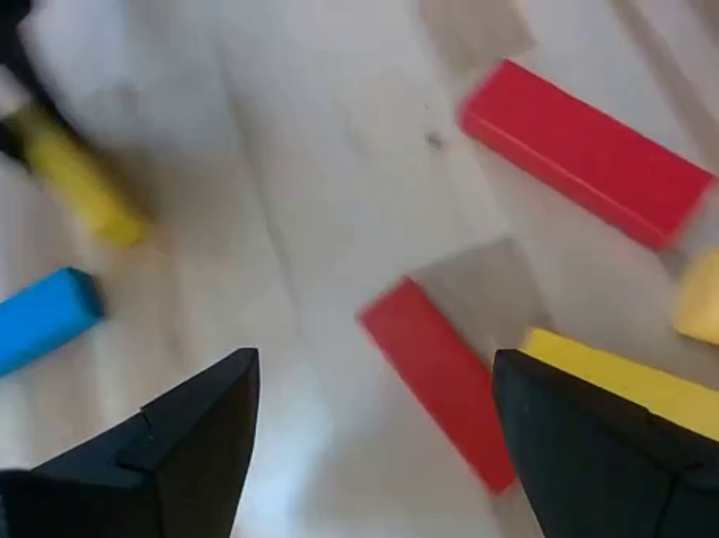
<question>If a divider is placed between the blue block located at (8, 331) and the red block located at (443, 379), on which side of it in the image does the blue block located at (8, 331) end up, right or left?</question>
<answer>left</answer>
<question>From which side of the photo should a sideways-moving cover start so that the red block located at (443, 379) stays visible longer than the blue block located at (8, 331), right or left?</question>
<answer>left</answer>
